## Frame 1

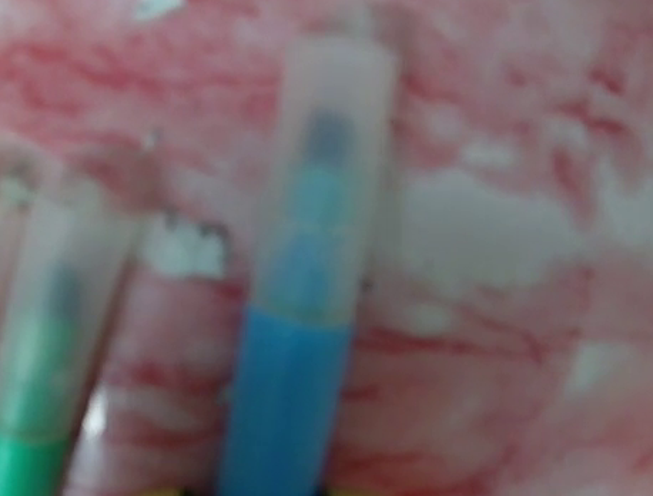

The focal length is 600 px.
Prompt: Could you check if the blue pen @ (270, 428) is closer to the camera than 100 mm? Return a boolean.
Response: True

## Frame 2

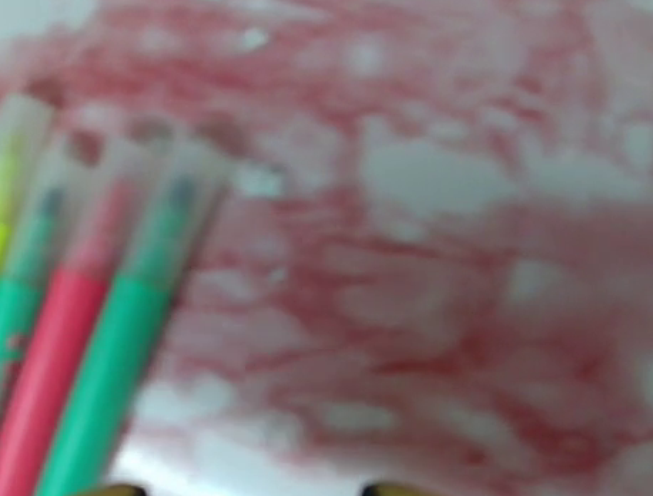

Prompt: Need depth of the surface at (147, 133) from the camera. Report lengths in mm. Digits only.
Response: 148

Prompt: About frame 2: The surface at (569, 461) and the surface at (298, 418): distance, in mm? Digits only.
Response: 71

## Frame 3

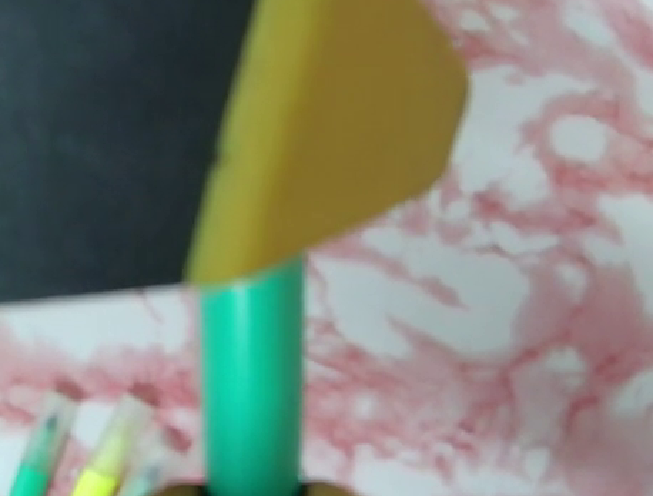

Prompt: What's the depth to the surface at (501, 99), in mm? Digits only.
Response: 265

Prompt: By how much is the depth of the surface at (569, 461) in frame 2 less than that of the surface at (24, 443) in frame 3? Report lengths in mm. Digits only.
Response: 99

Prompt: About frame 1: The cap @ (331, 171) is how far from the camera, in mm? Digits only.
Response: 80

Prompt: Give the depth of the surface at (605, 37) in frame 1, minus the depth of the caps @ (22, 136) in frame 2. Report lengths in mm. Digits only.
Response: -62

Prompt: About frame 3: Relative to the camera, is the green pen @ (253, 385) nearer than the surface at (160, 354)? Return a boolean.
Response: True

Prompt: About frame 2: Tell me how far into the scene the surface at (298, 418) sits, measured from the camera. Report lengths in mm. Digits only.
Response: 143

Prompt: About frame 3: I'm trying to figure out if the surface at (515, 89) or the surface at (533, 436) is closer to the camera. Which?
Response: surface at (533, 436)

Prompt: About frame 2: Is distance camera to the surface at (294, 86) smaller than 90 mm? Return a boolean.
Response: False

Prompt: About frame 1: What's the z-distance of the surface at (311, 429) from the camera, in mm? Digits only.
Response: 82

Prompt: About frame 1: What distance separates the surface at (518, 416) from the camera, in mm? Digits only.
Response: 94

